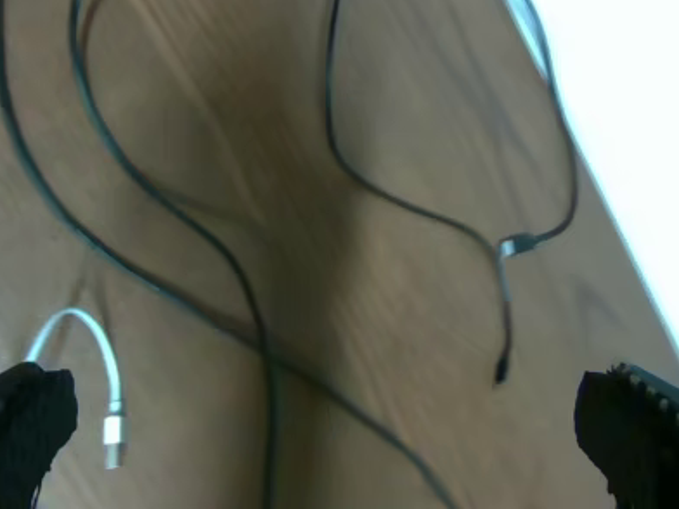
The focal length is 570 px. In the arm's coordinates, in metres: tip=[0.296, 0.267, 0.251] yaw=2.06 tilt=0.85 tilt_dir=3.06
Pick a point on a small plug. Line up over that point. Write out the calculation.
Small plug: pixel (115, 421)
Where the gripper would land: (80, 348)
Error right in the picture ≈ 0.023 m
Error up in the picture ≈ -0.040 m
Picture right, in the arm's axes = (cos(yaw), sin(yaw)) = (cos(2.06), sin(2.06)) = (-0.470, 0.883)
Picture up, in the arm's axes = (-sin(yaw), cos(yaw)) = (-0.883, -0.470)
Move = error right × picture right + error up × picture up = 0.023 × (-0.470, 0.883) + (-0.040) × (-0.883, -0.470) = (0.025, 0.039) m
Goal = tip + move = (0.296, 0.267) + (0.025, 0.039) = (0.321, 0.306) m
Distance to move = √(0.025² + 0.039²) = 0.046 m
Lined up before moving (within 0.02 m)? 0.046 ≥ 0.02, so no
